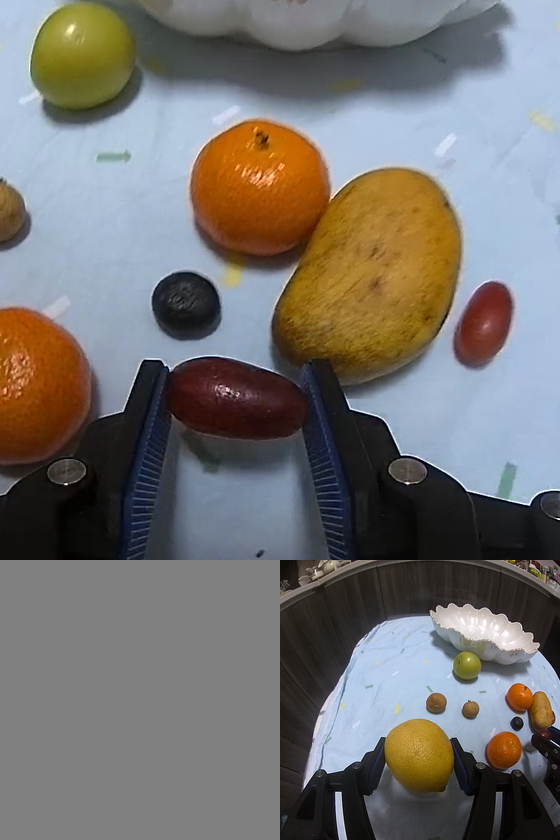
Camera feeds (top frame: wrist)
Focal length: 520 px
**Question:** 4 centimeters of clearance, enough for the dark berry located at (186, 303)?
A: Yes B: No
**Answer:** A: Yes

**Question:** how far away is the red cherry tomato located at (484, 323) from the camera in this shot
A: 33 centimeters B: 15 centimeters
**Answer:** B: 15 centimeters

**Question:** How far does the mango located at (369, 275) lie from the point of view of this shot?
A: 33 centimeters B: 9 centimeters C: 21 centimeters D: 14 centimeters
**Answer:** D: 14 centimeters

